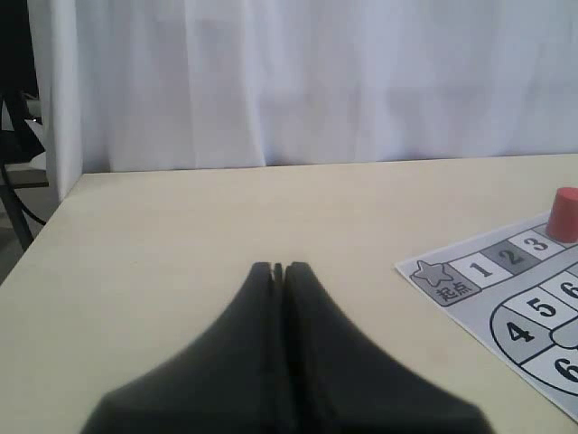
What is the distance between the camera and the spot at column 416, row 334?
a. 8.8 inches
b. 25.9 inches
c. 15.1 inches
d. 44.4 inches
c
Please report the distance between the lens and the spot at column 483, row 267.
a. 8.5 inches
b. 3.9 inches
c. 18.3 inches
c
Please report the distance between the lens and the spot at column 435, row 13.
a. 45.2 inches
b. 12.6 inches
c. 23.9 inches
c
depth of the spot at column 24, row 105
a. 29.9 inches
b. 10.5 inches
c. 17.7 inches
a
